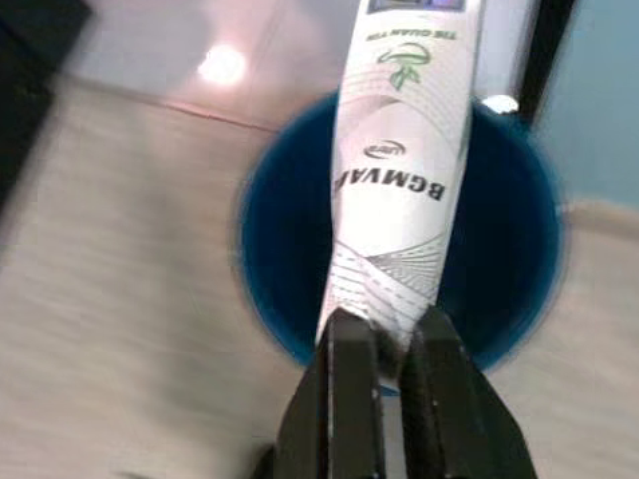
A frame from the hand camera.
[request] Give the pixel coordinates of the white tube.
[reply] 409,158
